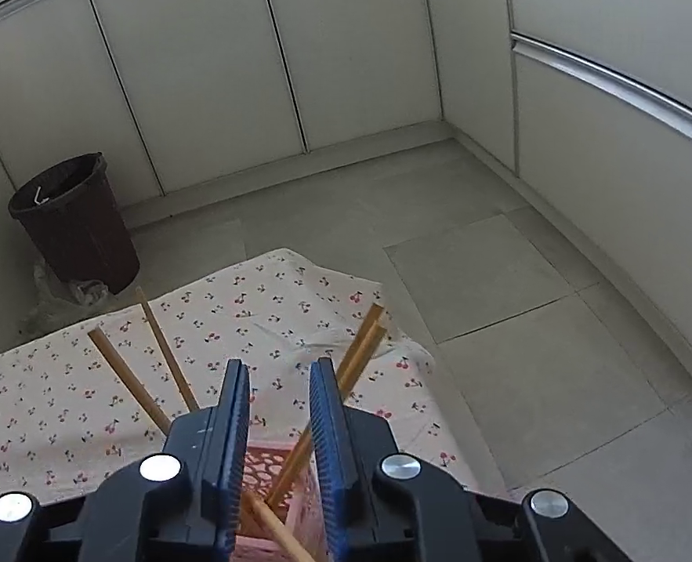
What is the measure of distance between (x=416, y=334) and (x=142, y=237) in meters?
0.817

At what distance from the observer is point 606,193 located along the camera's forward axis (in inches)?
28.18

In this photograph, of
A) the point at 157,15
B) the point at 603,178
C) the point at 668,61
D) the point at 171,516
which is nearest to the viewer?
the point at 171,516

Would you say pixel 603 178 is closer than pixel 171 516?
No

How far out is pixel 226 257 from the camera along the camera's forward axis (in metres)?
1.107

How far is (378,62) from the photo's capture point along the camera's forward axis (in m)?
1.150

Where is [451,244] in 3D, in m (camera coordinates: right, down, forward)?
(0.226, -0.076, 1.013)

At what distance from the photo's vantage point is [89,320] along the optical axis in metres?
0.580

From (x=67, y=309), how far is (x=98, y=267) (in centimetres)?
12.0

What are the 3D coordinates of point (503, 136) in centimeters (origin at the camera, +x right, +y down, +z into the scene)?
(35.8, -31.3, 100.6)

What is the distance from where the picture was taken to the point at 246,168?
1240mm

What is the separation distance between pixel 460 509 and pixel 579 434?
0.686 metres

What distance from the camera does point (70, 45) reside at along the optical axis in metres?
0.900

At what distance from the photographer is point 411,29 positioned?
1.112 metres

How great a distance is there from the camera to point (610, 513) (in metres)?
0.527

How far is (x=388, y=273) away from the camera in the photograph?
3.195 ft

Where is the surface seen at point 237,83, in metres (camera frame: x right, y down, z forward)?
(-0.254, -0.481, 1.087)

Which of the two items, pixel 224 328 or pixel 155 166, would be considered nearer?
pixel 224 328

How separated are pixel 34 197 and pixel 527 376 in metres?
1.108

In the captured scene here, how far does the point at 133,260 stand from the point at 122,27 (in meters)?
0.569

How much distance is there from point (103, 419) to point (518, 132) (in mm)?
907

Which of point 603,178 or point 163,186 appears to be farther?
point 163,186

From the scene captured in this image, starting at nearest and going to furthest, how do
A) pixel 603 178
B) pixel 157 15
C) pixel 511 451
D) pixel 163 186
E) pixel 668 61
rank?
pixel 668 61, pixel 511 451, pixel 603 178, pixel 157 15, pixel 163 186
